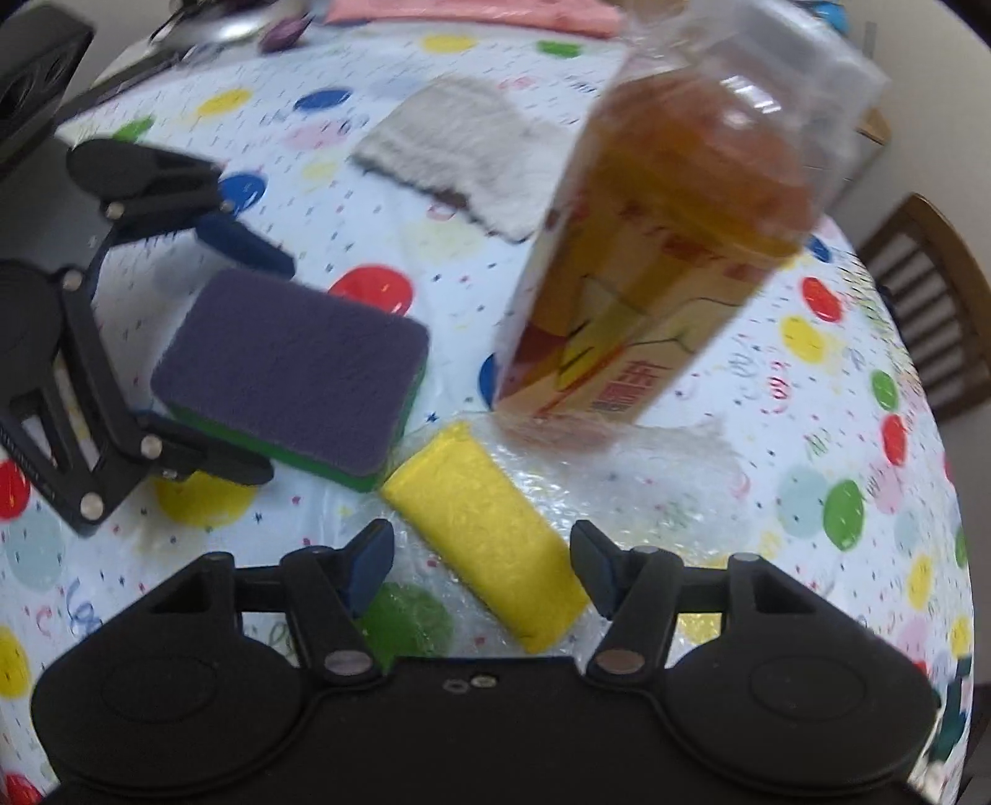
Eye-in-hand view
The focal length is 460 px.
Q1. Determine the physical width of the yellow sponge. Report lengths in centimeters. No need to be exact. Spell it out.
A1. Four centimetres

Q2. How long is it, the yellow sponge, in centimeters? No need to be exact. Spell it out.
A2. Eight centimetres

